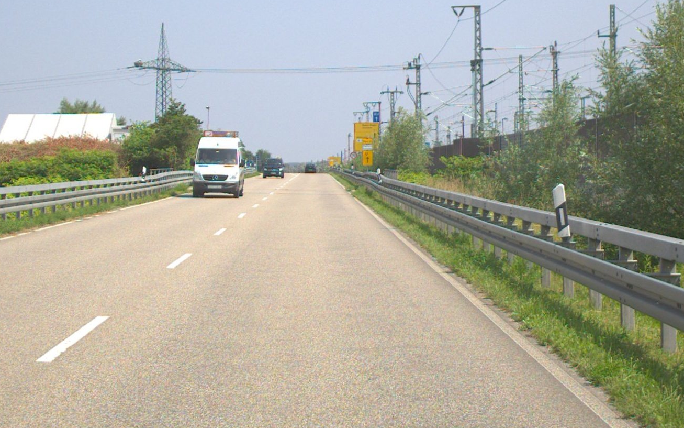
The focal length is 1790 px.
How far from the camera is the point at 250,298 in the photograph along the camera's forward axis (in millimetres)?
19817

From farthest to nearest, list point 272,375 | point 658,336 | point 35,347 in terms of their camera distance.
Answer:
point 658,336 → point 35,347 → point 272,375

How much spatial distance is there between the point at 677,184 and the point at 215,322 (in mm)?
12876

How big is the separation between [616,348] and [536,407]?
110 inches

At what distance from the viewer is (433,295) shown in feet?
66.7

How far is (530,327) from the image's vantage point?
54.1 ft

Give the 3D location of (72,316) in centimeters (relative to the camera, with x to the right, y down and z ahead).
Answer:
(-260, 98, 1734)

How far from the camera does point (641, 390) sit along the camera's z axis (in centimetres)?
1146

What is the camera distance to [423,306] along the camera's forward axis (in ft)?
62.2

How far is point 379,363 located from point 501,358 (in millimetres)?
1096

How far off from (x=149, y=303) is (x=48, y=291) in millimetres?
2024

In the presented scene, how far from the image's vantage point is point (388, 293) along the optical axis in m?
20.8

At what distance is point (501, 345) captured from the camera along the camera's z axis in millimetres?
14993

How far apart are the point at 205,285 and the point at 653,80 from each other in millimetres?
9989

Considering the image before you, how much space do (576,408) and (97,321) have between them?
6.65 metres

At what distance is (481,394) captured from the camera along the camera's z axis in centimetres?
1187

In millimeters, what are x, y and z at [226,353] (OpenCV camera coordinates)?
(-915, 1090, 14167)

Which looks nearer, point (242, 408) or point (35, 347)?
point (242, 408)

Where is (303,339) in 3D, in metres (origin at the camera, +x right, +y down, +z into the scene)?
(-0.33, 1.06, 15.28)

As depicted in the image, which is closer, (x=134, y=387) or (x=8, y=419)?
(x=8, y=419)

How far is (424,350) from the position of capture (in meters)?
14.6

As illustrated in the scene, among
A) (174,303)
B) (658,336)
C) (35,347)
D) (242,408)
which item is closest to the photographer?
(242,408)

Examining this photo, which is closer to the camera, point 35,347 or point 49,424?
point 49,424
